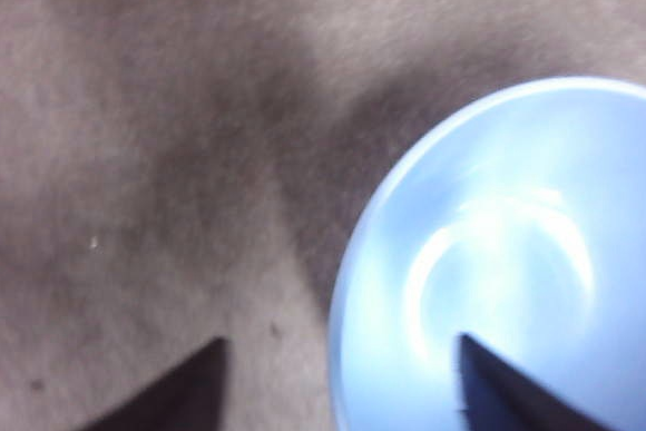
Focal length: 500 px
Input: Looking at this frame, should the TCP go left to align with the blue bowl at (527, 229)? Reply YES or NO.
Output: NO
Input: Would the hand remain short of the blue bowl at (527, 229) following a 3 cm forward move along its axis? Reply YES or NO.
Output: YES
